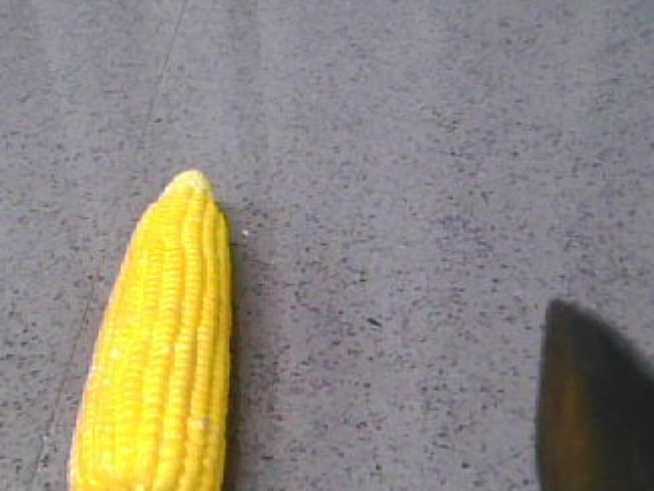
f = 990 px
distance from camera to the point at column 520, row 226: 18.2 inches.
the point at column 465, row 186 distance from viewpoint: 19.1 inches.
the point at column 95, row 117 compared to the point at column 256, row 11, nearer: The point at column 95, row 117.
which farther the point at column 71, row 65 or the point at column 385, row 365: The point at column 71, row 65.
